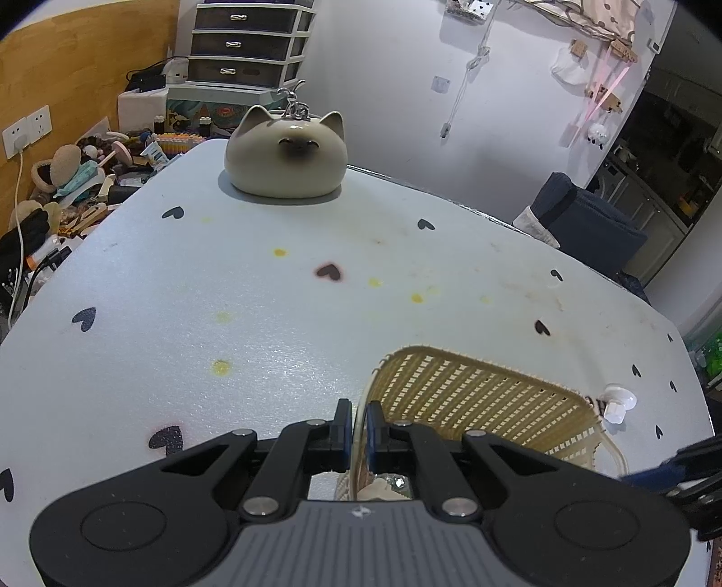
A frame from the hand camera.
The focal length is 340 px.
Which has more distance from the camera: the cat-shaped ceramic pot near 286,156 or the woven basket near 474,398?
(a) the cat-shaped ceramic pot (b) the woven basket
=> a
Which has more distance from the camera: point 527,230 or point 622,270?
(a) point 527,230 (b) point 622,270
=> b
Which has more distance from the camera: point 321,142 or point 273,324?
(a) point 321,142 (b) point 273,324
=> a
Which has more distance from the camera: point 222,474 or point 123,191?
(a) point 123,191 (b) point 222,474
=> a
